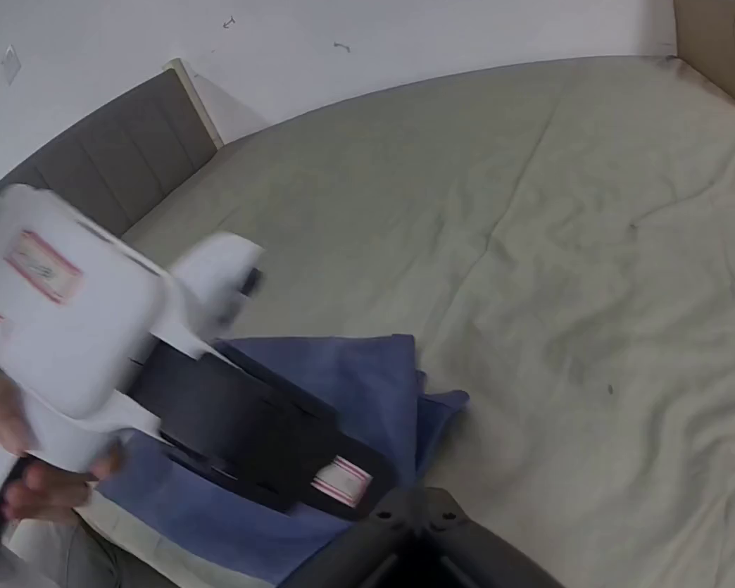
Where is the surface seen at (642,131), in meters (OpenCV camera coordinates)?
(0.372, -0.236, 0.441)

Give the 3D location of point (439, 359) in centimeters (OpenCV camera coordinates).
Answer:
(5.2, 4.7, 28.4)

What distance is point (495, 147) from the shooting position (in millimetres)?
522

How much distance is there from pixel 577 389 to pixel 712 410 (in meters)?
0.091

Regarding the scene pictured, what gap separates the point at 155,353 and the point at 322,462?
0.267 feet

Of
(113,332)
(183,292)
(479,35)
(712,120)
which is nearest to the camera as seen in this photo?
(113,332)

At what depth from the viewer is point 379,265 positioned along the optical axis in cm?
40.0

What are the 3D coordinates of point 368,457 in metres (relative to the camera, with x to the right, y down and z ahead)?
(-0.001, 0.072, 0.168)

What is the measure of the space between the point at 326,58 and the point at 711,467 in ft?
4.180

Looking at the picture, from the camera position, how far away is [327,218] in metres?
0.527

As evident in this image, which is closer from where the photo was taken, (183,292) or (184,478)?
(183,292)

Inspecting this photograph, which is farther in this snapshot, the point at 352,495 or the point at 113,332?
the point at 352,495

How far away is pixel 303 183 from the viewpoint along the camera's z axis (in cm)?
66.5

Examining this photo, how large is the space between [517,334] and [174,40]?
1.506 meters

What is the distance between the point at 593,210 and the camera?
0.349 metres

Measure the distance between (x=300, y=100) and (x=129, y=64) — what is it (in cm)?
78.0

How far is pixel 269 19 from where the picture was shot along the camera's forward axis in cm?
103.5

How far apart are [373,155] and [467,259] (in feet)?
1.206

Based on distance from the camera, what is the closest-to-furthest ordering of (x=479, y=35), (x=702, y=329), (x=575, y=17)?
(x=702, y=329) < (x=575, y=17) < (x=479, y=35)

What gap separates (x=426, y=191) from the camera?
485mm

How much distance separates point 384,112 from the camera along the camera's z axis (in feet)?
2.831

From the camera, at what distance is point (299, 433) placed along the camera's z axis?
0.514ft

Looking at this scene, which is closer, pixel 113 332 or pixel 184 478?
pixel 113 332
